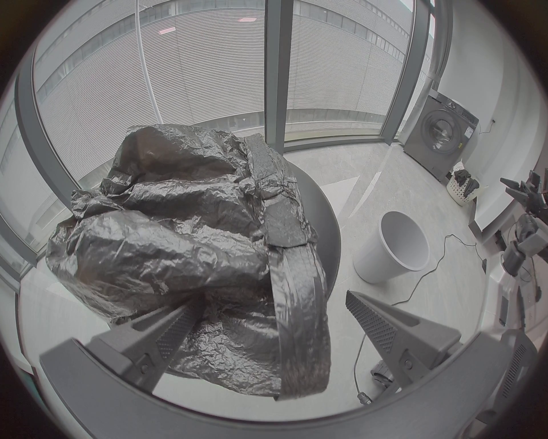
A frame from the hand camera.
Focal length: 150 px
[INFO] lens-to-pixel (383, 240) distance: 0.363 m
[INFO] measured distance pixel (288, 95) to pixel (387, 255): 0.971 m
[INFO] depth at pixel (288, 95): 0.739 m
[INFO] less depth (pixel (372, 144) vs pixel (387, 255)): pixel (387, 255)
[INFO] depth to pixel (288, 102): 0.773 m
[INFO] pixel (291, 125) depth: 0.914 m
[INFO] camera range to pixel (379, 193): 0.847 m
